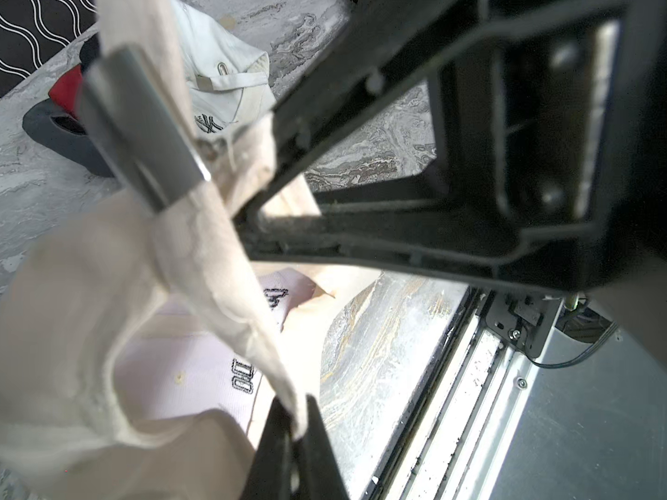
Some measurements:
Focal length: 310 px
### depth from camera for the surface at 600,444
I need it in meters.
0.381 meters.

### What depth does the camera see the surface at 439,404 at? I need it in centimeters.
37.1 centimeters.

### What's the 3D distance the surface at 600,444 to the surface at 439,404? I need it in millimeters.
173 millimeters.

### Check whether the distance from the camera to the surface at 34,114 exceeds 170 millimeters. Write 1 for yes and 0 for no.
1

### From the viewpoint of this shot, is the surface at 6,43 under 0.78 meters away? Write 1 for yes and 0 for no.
1

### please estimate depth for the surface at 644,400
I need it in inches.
15.8 inches.

